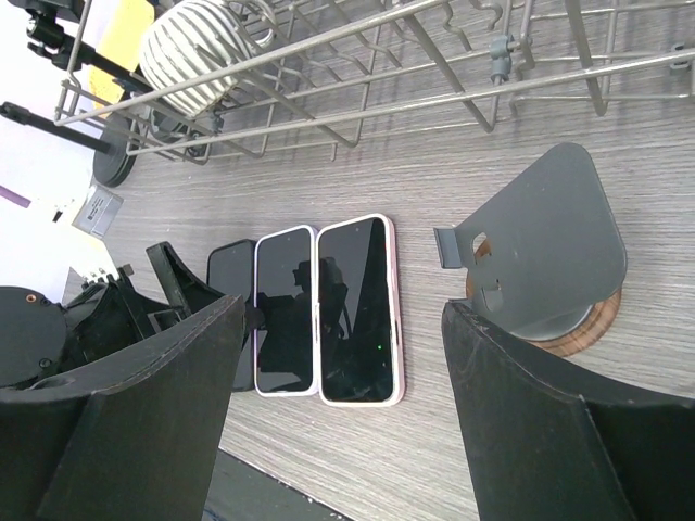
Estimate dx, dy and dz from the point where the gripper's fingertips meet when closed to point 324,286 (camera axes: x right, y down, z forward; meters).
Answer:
(-0.018, 0.004, 0.215)

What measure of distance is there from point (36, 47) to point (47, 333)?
0.372m

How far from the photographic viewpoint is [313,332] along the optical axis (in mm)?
361

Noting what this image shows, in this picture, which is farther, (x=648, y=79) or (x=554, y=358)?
(x=648, y=79)

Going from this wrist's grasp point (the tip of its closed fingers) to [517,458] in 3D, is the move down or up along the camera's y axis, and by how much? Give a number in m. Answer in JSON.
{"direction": "down", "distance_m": 0.022}

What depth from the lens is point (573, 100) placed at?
11.18 inches

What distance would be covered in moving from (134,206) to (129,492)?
0.606 metres

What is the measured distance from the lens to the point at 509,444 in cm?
8.8

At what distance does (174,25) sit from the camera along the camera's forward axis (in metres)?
0.346

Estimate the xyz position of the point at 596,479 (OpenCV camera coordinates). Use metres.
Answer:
(0.036, 0.032, 0.061)

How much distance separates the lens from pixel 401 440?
0.311 meters

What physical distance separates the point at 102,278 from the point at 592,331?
344mm

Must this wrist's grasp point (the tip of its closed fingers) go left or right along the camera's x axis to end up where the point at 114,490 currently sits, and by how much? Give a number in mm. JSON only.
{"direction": "left", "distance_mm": 37}

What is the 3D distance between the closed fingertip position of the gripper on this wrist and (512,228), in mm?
104

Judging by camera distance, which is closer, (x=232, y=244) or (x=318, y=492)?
(x=318, y=492)

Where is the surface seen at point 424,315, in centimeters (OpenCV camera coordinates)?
(5.6, 4.1, 31.9)

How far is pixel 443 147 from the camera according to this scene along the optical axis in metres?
0.336

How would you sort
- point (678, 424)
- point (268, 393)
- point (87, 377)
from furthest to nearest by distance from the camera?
1. point (268, 393)
2. point (87, 377)
3. point (678, 424)

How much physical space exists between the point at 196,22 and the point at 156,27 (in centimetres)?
3.4

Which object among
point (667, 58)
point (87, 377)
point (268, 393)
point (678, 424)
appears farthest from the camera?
point (268, 393)

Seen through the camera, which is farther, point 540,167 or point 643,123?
point 643,123

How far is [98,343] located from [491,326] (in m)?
0.288

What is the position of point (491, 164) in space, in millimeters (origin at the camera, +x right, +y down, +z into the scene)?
(104, -70, 310)

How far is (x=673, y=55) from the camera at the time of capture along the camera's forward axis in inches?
6.87

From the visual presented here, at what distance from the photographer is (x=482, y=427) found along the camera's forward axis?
106mm

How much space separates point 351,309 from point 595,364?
0.174 meters

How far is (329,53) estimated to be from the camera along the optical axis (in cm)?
42.6
